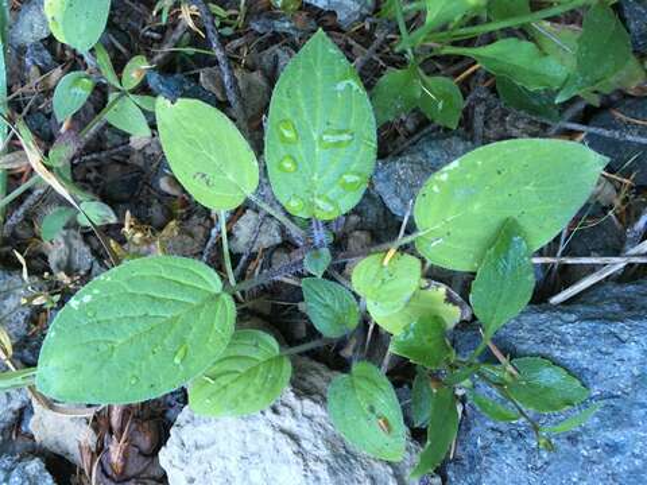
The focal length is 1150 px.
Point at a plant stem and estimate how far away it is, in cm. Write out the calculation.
Position in the image: (227, 248)
Endpoints: (221, 210), (232, 286)
Apparent size = sqrt((232 - 221)^2 + (286 - 210)^2) = 77 px
Real size ≈ 1.9 cm
Distance from the camera = focal length * real size / apparent size = 1150 * 1.9 / 77 = 28.4 cm
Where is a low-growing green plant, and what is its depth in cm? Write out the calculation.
Position in the image: (324, 185)
Endpoints: (0, 384), (588, 196)
Apparent size = sqrt((588 - 0)^2 + (384 - 196)^2) = 617 px
Real size ≈ 14.5 cm
Distance from the camera = focal length * real size / apparent size = 1150 * 14.5 / 617 = 27.0 cm
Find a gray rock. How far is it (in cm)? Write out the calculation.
Position in the image: (415, 169)
Endpoints: (380, 196), (458, 136)
Apparent size = sqrt((458 - 380)^2 + (196 - 136)^2) = 98 px
Real size ≈ 2.7 cm
Distance from the camera = focal length * real size / apparent size = 1150 * 2.7 / 98 = 31.7 cm
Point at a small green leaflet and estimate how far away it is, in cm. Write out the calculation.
Position in the image: (136, 333)
Endpoints: (37, 380), (223, 293)
Apparent size = sqrt((223 - 37)^2 + (380 - 293)^2) = 205 px
Real size ≈ 4.7 cm
Distance from the camera = focal length * real size / apparent size = 1150 * 4.7 / 205 = 26.4 cm
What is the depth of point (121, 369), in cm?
25.9
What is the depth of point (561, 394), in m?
0.278
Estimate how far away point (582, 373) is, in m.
0.281
